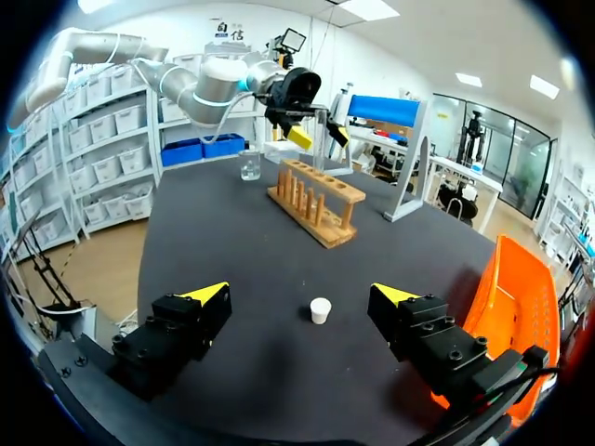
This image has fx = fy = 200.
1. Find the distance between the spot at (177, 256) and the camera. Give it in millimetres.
Close to 263 millimetres.
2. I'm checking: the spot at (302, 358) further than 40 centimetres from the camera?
no
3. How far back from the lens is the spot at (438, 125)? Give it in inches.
It's roughly 171 inches from the lens.
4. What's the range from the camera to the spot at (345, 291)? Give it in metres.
The depth is 0.24 metres.
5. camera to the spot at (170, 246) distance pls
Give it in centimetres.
Roughly 28 centimetres from the viewpoint.
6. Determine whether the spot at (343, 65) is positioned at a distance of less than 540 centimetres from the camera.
yes
